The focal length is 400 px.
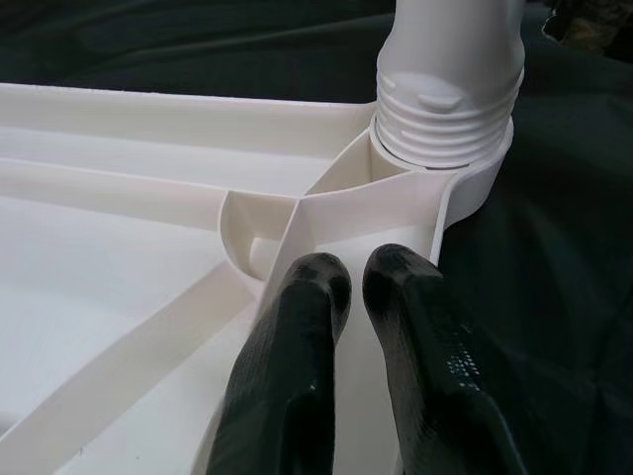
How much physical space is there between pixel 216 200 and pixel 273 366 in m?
0.125

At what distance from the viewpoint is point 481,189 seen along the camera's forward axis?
15.6cm

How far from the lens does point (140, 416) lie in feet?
0.423

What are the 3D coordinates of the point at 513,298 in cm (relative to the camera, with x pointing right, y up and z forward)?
(7.1, -2.3, 14.6)

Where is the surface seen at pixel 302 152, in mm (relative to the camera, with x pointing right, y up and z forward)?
(-10, 43, 201)

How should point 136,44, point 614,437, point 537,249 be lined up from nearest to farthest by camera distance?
point 614,437 → point 537,249 → point 136,44

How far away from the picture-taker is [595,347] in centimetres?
13.1

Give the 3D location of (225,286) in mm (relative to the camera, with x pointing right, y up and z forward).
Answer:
(-35, -18, 144)

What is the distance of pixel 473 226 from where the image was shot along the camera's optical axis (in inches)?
6.58

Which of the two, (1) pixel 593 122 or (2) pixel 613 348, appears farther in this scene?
(1) pixel 593 122

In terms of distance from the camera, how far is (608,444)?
11.6 centimetres

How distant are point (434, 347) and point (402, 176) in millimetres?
97

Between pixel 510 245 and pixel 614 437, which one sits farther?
pixel 510 245

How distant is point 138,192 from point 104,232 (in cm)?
3.0

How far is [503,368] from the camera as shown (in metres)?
0.060

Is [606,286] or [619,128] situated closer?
[606,286]

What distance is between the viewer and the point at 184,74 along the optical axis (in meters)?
0.283

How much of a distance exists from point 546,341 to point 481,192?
60 mm

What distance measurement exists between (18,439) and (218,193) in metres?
0.105

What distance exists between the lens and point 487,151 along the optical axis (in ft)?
0.475

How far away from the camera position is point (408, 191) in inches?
5.94

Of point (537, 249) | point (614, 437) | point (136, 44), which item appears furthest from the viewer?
point (136, 44)

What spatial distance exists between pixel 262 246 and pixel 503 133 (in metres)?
0.102
